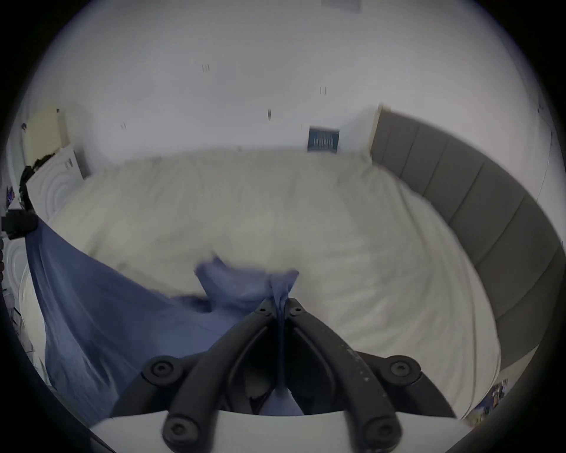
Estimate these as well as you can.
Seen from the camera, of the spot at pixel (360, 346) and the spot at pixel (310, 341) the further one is the spot at pixel (360, 346).
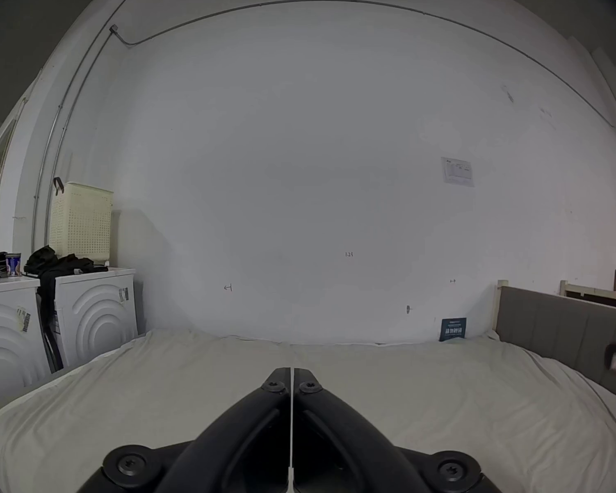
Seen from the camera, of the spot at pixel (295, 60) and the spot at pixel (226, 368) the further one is the spot at pixel (295, 60).
